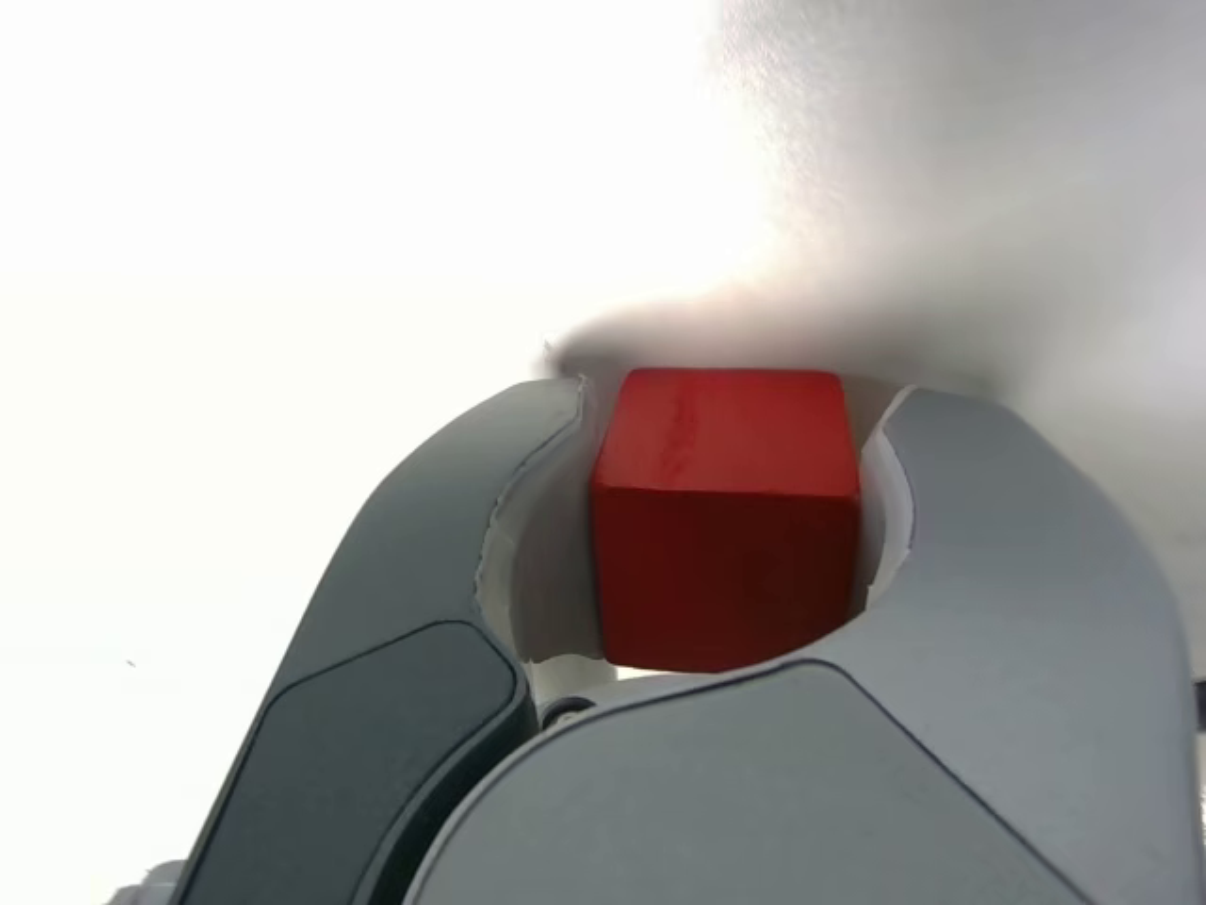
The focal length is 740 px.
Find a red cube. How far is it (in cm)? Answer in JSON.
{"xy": [726, 470], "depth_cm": 10.8}
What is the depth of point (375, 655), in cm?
7.3
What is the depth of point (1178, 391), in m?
0.124
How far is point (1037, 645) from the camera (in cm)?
6.2
